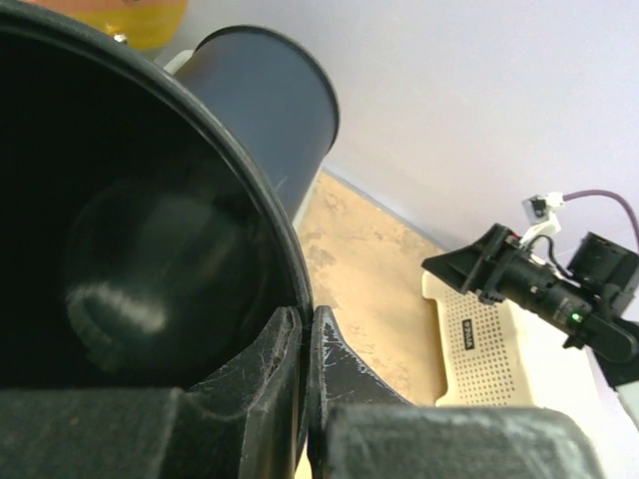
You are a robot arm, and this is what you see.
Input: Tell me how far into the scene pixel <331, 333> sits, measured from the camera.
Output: 113 mm
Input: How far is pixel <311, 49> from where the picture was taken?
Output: 694 mm
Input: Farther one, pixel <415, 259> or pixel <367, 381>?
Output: pixel <415, 259>
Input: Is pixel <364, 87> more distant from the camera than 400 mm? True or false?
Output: true
